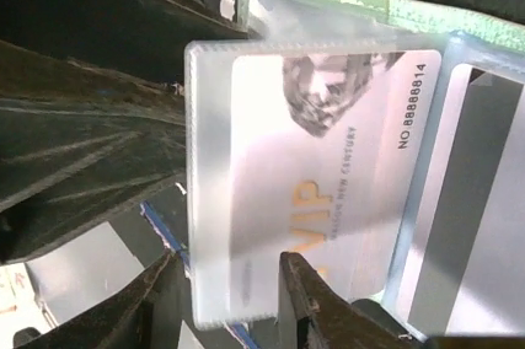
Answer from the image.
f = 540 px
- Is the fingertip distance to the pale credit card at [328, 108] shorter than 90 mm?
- yep
